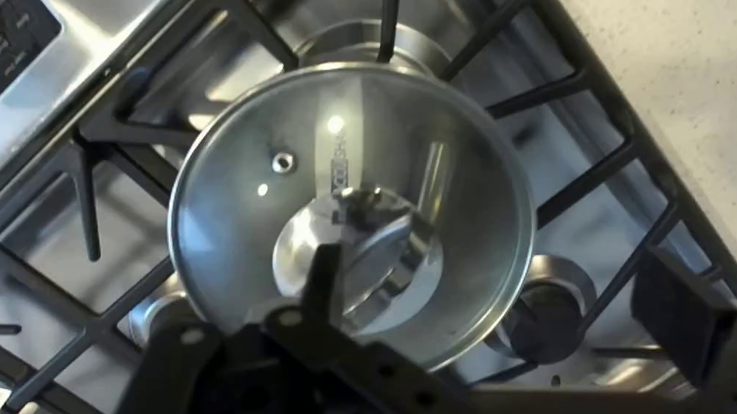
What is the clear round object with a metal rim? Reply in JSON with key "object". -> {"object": "glass lid"}
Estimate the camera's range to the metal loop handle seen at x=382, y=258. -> approximately 8.9 inches
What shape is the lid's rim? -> The lid's rim is round.
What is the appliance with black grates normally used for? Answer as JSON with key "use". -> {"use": "cooking food"}
